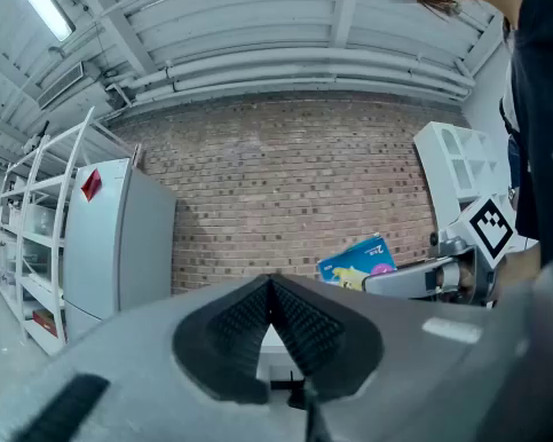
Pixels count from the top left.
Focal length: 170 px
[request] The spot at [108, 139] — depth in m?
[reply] 0.92m.
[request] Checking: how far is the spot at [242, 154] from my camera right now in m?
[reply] 1.31m.
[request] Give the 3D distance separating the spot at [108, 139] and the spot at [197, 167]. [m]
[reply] 0.82m.
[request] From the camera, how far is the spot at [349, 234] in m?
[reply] 1.22m.
